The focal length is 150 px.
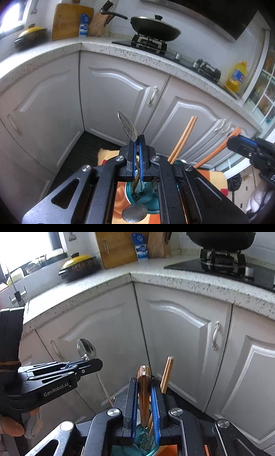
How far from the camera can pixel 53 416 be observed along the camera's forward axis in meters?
0.662

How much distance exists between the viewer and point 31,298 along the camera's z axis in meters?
0.818

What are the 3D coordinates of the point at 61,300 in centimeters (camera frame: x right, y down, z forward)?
(-28.3, -16.1, 49.3)

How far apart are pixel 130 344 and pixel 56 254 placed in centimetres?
84.8

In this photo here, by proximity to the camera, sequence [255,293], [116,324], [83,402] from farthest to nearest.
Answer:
[83,402] → [116,324] → [255,293]

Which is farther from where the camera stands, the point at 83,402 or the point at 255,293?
the point at 83,402

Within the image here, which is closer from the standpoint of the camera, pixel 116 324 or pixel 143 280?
pixel 143 280

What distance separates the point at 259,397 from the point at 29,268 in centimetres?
145.6

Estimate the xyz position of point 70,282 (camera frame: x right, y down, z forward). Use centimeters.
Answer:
(-41.8, -37.9, 81.1)

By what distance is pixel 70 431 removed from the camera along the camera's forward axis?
0.062 metres

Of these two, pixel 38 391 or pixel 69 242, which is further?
pixel 69 242

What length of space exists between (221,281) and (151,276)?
0.839 ft

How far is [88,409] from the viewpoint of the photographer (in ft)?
2.652

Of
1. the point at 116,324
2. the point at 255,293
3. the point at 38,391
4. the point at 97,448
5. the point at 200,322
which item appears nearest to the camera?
the point at 97,448

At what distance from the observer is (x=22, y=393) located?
104mm

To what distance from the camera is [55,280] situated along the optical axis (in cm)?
88.3

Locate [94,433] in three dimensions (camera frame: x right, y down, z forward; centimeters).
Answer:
(-2.2, 4.4, 6.3)

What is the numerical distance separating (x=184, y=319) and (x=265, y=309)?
0.307m

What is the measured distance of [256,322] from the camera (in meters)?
0.307

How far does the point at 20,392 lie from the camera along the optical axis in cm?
10.5

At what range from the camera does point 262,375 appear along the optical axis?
0.354m

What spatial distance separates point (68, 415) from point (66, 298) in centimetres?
62.7

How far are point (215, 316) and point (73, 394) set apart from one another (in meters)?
0.721
